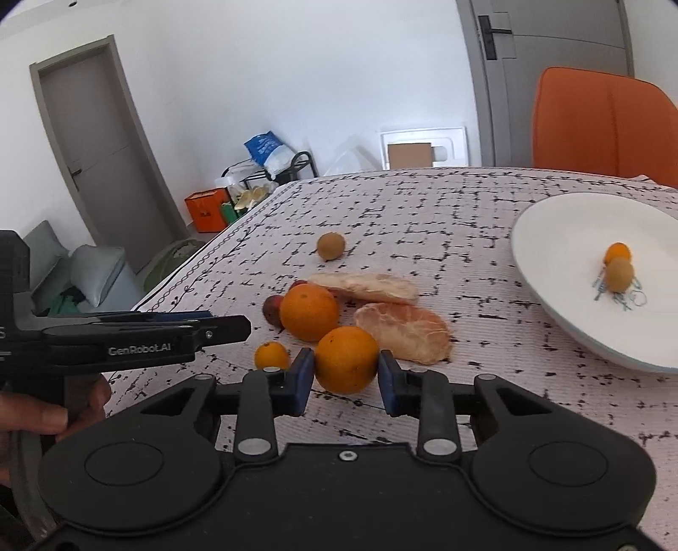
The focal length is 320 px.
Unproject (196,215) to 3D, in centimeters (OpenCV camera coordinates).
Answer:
(-128.8, -54.7, 243.1)

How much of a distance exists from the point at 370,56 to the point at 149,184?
6.686ft

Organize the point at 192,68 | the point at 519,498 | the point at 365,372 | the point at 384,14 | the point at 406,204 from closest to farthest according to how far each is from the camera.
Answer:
the point at 519,498, the point at 365,372, the point at 406,204, the point at 384,14, the point at 192,68

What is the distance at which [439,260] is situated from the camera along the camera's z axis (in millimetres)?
260

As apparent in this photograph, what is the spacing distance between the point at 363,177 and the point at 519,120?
127.9 cm

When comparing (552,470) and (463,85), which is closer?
(552,470)

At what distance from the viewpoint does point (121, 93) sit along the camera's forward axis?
5.554ft

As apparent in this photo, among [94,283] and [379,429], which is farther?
[94,283]

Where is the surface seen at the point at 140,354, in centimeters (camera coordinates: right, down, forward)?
(-10.2, 3.6, 12.8)

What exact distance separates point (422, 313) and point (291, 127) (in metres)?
1.912

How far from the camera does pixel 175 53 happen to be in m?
1.637

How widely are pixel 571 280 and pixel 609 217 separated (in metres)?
0.092

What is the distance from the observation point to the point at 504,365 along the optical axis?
170 mm

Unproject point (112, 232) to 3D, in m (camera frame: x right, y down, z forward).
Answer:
(-1.898, -0.386, 2.009)

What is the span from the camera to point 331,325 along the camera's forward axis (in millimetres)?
217

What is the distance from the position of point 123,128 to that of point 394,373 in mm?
2877

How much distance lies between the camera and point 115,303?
126.1 cm

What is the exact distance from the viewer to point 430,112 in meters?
1.429

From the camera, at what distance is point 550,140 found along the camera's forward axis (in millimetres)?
477

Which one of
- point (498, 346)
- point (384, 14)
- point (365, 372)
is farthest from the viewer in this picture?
point (384, 14)

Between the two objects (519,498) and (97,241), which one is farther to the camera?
(97,241)

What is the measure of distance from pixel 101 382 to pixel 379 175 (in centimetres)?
44.3

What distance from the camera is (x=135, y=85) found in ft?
5.873
